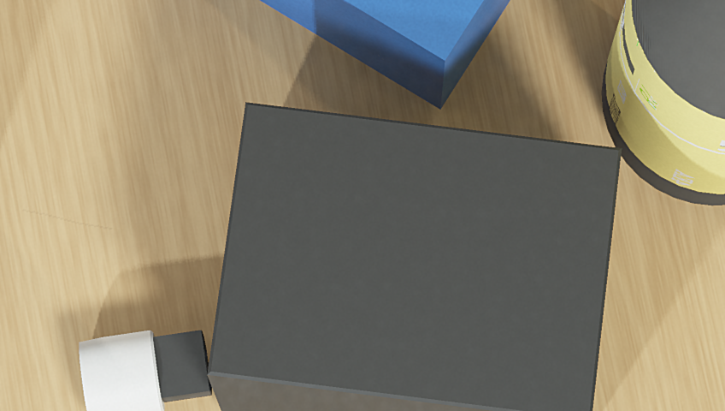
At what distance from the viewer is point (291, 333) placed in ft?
2.206

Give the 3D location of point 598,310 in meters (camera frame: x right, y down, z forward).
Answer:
(0.057, 0.025, 0.673)

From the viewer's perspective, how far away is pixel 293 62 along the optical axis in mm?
756

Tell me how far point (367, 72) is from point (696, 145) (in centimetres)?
10.6

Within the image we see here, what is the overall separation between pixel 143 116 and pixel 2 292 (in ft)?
0.197

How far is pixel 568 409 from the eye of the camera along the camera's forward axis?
2.192 ft

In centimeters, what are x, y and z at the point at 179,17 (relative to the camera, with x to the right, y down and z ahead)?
(-5.0, -5.1, 75.8)

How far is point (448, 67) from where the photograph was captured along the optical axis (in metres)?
0.717

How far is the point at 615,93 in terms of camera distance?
0.719 m

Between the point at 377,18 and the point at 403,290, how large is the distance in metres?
0.075

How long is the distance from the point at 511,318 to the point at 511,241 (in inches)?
0.74

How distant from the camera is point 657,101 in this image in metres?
0.678

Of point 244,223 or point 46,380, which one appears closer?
point 244,223

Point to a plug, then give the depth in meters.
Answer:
(144, 370), 0.719 meters

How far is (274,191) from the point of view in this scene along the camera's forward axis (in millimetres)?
680

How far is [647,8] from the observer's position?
647mm
